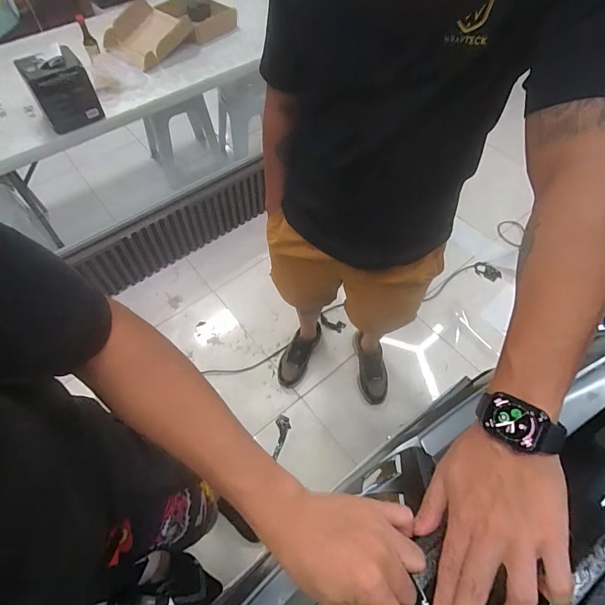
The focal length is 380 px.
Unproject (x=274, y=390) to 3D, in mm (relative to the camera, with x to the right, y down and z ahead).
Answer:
(-110, 324, 1446)

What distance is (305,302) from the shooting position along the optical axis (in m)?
1.081

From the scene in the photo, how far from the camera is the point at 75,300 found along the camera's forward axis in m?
0.304

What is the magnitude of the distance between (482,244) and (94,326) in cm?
183.8

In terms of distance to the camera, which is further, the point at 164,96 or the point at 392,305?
the point at 164,96

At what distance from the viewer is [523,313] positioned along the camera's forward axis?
1.191ft

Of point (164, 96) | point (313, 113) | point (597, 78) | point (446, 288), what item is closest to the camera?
point (597, 78)

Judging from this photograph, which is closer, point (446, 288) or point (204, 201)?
point (204, 201)

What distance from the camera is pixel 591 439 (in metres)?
0.413

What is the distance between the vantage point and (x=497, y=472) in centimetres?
33.4

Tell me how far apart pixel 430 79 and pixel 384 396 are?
43.85 inches

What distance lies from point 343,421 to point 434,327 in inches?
25.38

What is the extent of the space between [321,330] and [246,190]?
28.23 inches

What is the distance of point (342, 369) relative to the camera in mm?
1504

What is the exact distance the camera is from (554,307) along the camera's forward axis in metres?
0.350

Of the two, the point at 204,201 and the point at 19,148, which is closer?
the point at 19,148

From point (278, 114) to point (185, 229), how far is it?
1022 millimetres

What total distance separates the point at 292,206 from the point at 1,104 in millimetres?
1147

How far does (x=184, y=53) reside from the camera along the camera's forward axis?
50.04 inches

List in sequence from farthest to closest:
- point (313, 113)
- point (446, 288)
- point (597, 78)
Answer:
point (446, 288), point (313, 113), point (597, 78)

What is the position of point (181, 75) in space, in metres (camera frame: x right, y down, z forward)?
(-0.432, -0.806, 1.260)

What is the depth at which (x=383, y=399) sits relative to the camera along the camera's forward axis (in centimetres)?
139.9

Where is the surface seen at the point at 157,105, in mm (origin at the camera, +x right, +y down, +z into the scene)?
(-500, -677, 1218)
